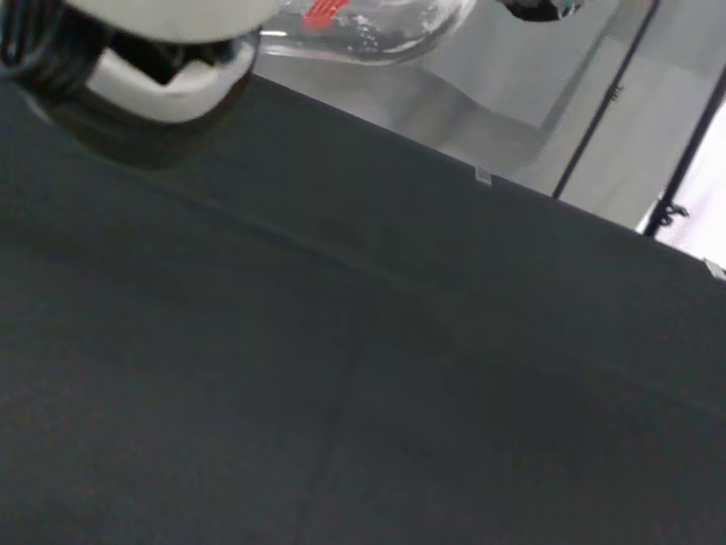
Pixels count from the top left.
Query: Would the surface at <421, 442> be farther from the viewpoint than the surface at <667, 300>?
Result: No
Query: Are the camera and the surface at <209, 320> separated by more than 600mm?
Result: No
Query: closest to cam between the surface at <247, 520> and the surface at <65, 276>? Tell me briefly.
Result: The surface at <247, 520>, I think.
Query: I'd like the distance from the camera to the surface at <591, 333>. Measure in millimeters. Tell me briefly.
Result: 530mm from the camera.
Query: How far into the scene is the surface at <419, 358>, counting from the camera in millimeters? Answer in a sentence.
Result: It's 426mm away.
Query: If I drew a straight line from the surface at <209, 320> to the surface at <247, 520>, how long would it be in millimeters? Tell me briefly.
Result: Best guess: 129mm.
